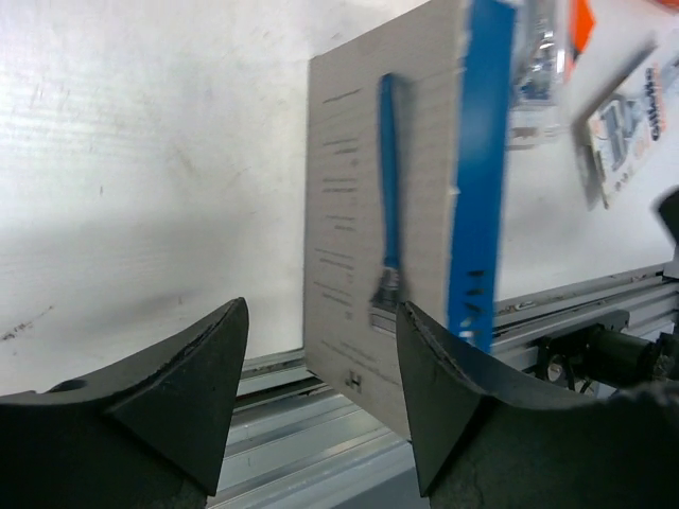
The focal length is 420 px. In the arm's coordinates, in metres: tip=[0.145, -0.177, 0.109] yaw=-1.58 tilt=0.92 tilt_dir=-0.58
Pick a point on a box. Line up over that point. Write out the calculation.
Box: at (437, 60)
Where the gripper would land: (225, 266)
Error right in the image ≈ 0.052 m
Error up in the image ≈ 0.092 m
Image right, in the arm's axes = (cos(yaw), sin(yaw)) = (cos(-1.58), sin(-1.58)) = (-0.009, -1.000)
Image up, in the arm's axes = (-sin(yaw), cos(yaw)) = (1.000, -0.009)
Move = error right * image right + error up * image up = 0.052 * (-0.009, -1.000) + 0.092 * (1.000, -0.009) = (0.092, -0.053) m
New position = tip + move = (0.145, -0.177) + (0.092, -0.053) = (0.237, -0.230) m
Length of the move = sqrt(0.092^2 + (-0.053)^2) = 0.106 m
Lined up before moving (within 0.02 m)? 0.106 >= 0.02, so no
